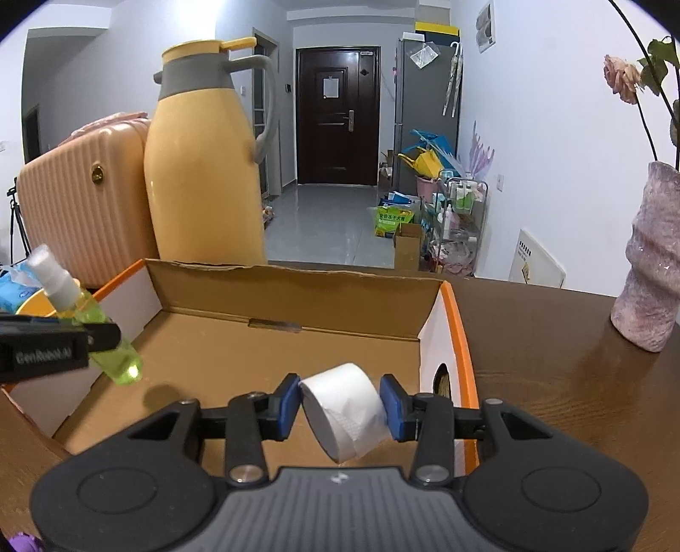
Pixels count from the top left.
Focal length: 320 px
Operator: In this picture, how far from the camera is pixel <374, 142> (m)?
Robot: 3.858m.
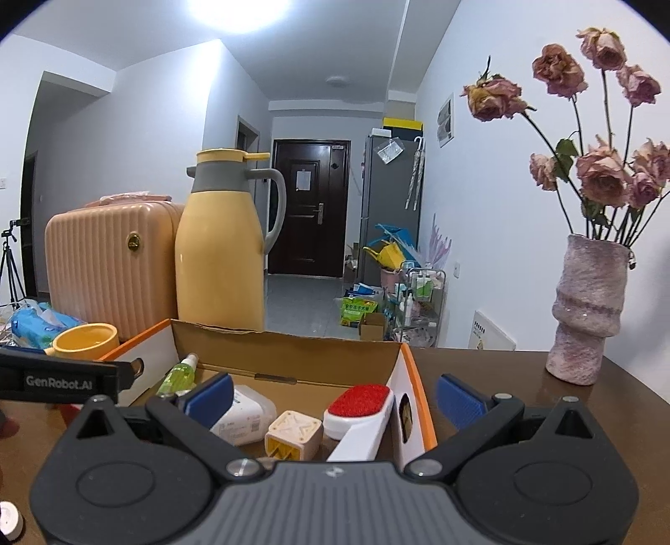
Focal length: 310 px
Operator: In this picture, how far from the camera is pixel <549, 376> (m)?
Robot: 0.432m.
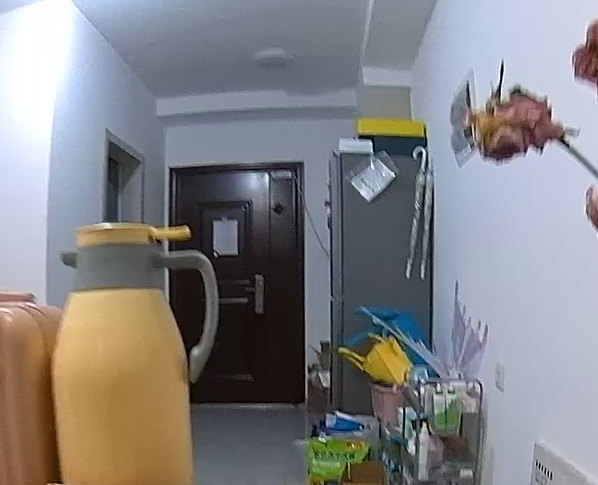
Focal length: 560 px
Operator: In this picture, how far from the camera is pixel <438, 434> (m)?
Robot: 1.908m.
